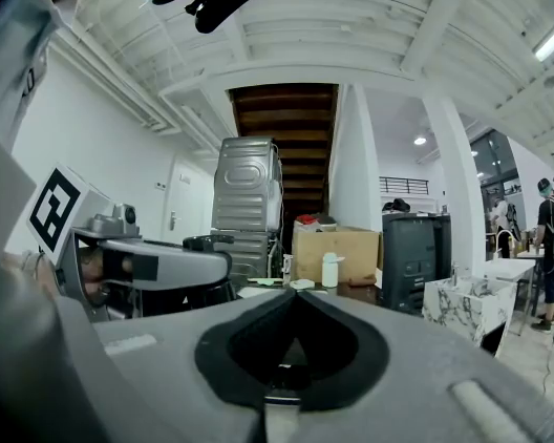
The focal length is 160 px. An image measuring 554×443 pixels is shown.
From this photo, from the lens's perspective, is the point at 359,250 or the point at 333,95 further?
the point at 333,95

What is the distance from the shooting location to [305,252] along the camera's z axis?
928mm

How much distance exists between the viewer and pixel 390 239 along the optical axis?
3.857 feet

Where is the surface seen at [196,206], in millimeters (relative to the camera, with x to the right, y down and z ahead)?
(-1680, -302, 3164)

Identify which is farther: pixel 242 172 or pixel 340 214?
pixel 340 214

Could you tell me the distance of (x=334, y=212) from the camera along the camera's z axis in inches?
96.62

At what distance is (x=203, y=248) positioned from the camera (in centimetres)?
13.7

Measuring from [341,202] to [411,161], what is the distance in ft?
20.272

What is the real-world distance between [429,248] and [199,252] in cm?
171.7

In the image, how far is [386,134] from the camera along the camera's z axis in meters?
4.225

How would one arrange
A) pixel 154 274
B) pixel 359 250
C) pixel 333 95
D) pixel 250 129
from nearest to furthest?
pixel 154 274 → pixel 359 250 → pixel 333 95 → pixel 250 129

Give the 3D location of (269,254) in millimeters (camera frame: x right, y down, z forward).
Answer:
(-64, 261, 1246)

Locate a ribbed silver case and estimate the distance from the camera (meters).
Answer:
(244, 201), 1.279 meters

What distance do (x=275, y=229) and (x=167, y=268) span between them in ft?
4.120

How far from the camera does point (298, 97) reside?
1.511 m

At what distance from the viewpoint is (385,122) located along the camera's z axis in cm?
367.2

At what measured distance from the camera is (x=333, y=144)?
2.235m

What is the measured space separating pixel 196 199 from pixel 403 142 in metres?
6.932
